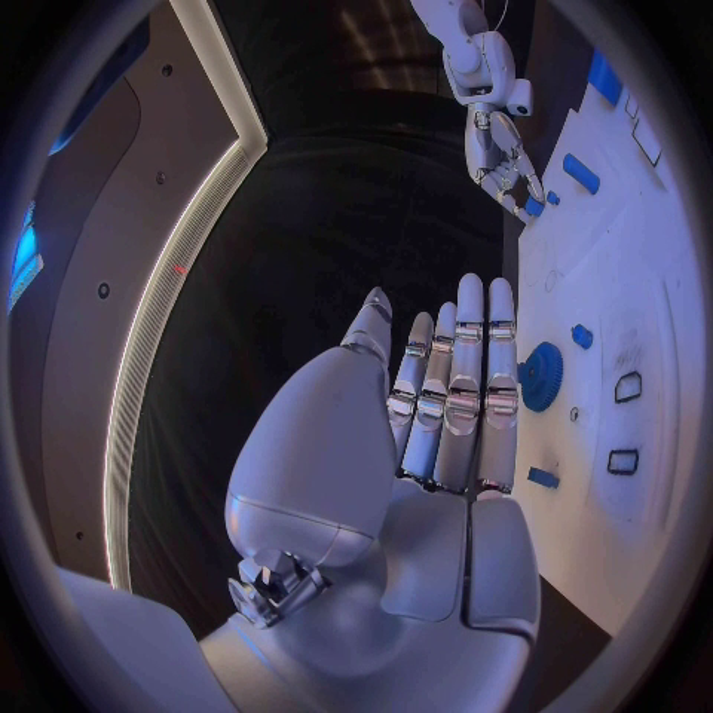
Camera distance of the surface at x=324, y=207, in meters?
0.793
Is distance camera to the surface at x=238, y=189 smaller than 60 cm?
no
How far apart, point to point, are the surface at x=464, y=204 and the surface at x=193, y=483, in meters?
1.473
